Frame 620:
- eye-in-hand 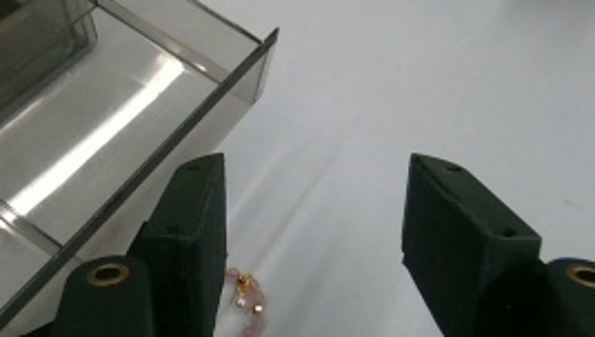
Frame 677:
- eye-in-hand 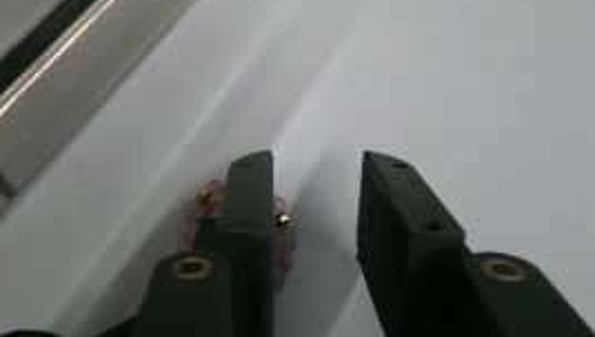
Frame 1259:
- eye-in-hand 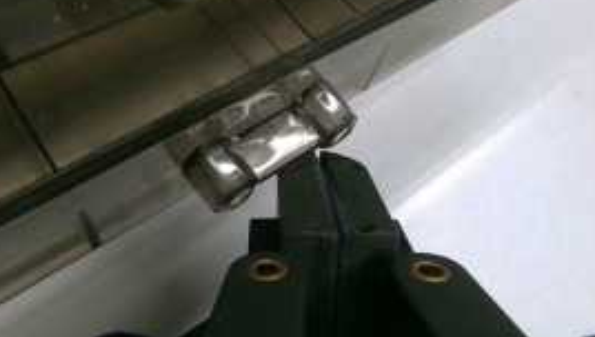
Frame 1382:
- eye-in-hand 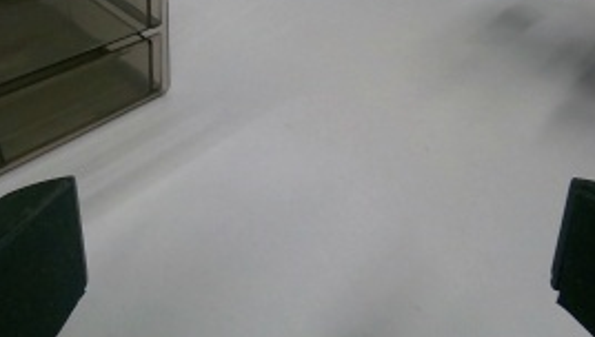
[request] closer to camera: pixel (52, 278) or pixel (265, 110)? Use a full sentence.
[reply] Of pixel (52, 278) and pixel (265, 110), the shallower in depth is pixel (52, 278).
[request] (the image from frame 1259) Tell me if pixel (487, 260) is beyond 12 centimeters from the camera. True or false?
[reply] True.
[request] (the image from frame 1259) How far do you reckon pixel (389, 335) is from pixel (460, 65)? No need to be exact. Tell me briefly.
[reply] From pixel (389, 335) to pixel (460, 65) it is 14 centimeters.
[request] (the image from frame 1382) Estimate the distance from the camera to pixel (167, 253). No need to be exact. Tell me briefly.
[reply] From the lens, pixel (167, 253) is about 18 centimeters away.
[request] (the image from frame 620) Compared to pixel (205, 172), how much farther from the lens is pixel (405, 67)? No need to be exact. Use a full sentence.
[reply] Behind pixel (205, 172), at a greater camera distance, sits pixel (405, 67), by 12 centimeters.
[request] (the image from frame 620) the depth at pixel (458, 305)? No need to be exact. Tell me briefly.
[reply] The photo places pixel (458, 305) at a depth of 8 centimeters.
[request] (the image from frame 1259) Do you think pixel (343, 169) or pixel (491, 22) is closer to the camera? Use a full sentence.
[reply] Looking at pixel (343, 169) and pixel (491, 22), what sits nearer the lens is pixel (343, 169).
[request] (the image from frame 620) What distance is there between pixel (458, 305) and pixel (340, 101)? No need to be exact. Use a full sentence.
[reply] The direct distance between pixel (458, 305) and pixel (340, 101) works out to 13 centimeters.
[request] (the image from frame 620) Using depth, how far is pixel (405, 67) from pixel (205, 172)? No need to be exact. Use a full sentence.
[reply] The actual distance between pixel (405, 67) and pixel (205, 172) is close to 15 centimeters.
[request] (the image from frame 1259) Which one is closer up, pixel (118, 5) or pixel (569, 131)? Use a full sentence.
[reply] Looking at pixel (118, 5) and pixel (569, 131), the camera sits closer to pixel (118, 5).
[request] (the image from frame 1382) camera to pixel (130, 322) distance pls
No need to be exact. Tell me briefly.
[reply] The distance between the lens and pixel (130, 322) is 16 centimeters.
